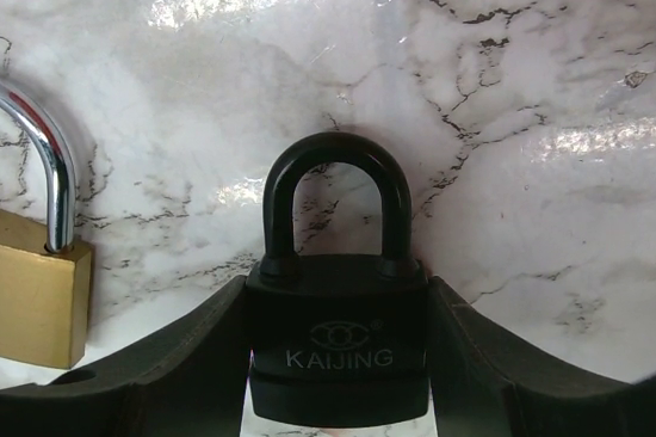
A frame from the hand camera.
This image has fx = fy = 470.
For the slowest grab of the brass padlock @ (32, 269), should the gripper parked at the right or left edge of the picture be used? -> right
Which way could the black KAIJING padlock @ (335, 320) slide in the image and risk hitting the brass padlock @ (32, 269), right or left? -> left
